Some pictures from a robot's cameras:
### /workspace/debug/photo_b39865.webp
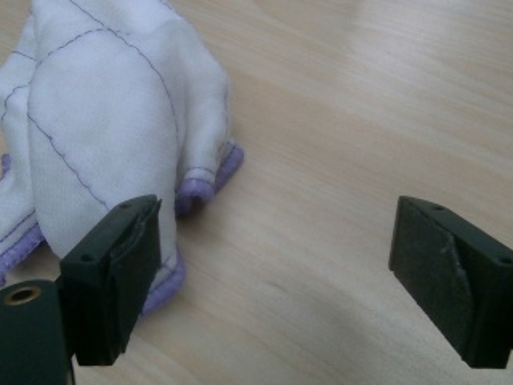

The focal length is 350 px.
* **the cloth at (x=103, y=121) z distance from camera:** 11 cm
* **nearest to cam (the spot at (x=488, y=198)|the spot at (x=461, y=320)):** The spot at (x=461, y=320)
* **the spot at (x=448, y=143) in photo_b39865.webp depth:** 17 cm
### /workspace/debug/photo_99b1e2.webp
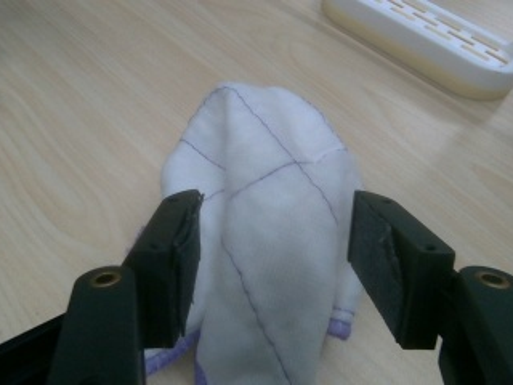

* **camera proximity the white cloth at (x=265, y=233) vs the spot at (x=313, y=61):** The white cloth at (x=265, y=233)
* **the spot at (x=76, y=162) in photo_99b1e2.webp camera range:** 20 cm
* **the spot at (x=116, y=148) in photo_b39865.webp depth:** 11 cm
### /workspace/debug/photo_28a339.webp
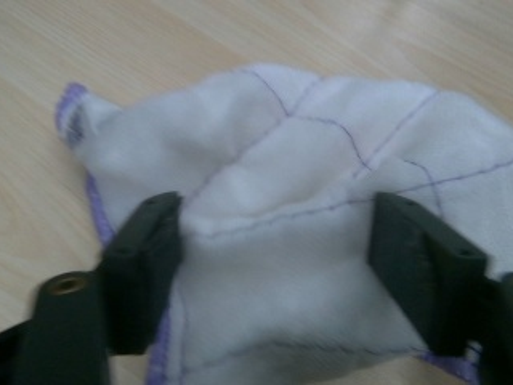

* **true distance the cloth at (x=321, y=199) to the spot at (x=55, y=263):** 10 cm
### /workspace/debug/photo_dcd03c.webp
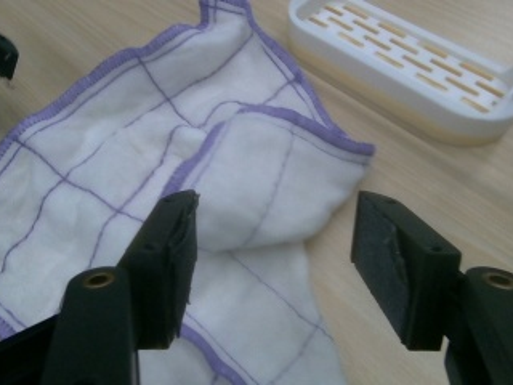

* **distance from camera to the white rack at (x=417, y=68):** 23 cm
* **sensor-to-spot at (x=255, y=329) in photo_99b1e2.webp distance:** 12 cm
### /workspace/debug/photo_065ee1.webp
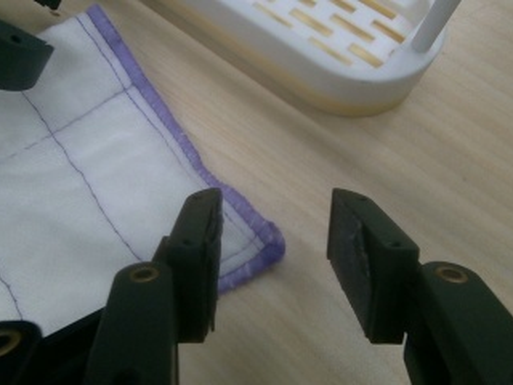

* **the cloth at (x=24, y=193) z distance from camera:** 14 cm
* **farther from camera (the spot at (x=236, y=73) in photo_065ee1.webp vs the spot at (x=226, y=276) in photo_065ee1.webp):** The spot at (x=236, y=73) in photo_065ee1.webp
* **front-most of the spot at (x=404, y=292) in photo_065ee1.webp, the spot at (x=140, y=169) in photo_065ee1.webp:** The spot at (x=404, y=292) in photo_065ee1.webp
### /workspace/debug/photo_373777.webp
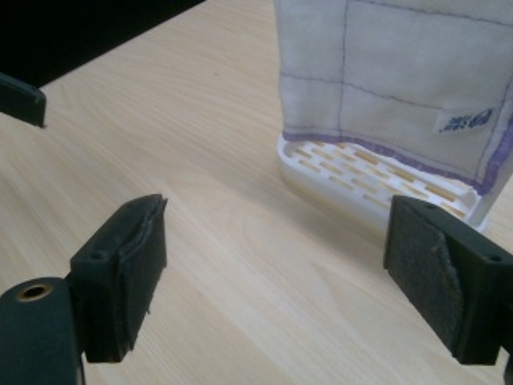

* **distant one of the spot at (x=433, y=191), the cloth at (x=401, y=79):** The spot at (x=433, y=191)
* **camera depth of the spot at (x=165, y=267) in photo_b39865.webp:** 12 cm
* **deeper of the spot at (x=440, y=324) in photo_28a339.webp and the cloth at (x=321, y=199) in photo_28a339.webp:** The cloth at (x=321, y=199) in photo_28a339.webp
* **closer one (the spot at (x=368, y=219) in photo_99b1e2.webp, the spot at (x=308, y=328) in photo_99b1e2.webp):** The spot at (x=368, y=219) in photo_99b1e2.webp
